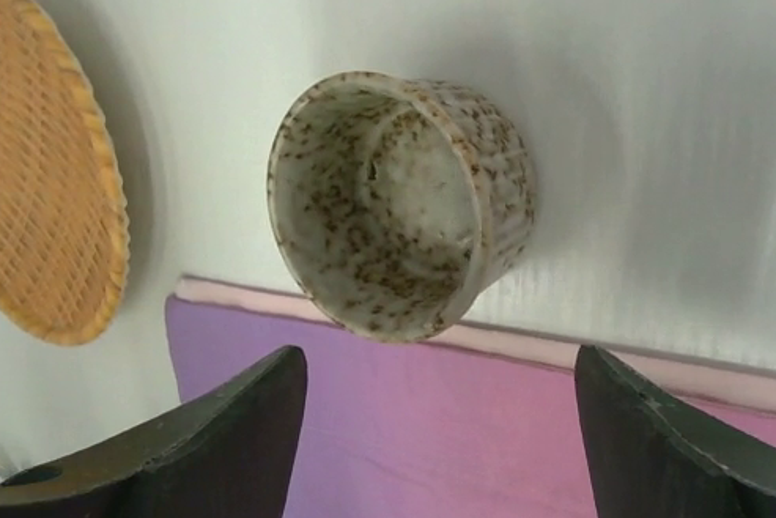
Question: Would it be a mistake to say the woven disc is farther from the camera than the speckled cup?
Answer: no

Question: In a horizontally flipped copy of this image, which side of the woven disc would the speckled cup be on, right or left?
Answer: left

Question: Trading the positions of the speckled cup and the woven disc, which of them, the speckled cup or the woven disc, moves to the right?
Answer: the woven disc

